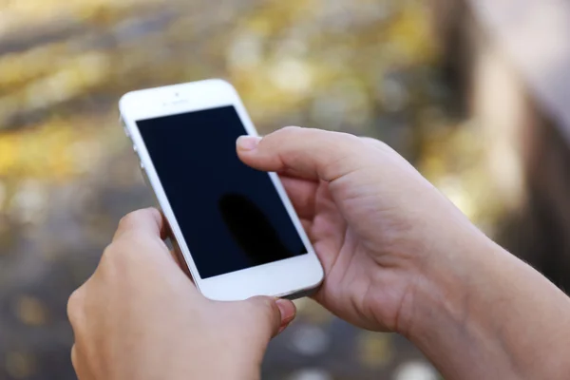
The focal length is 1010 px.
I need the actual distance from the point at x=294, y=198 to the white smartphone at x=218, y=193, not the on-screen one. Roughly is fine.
39 millimetres.
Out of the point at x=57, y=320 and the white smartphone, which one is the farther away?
The point at x=57, y=320.
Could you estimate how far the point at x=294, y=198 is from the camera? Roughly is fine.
505 millimetres.
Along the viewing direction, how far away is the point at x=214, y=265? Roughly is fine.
466 millimetres.
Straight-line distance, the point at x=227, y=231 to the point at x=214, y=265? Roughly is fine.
22 millimetres.
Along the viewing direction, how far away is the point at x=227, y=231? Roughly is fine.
481 millimetres.
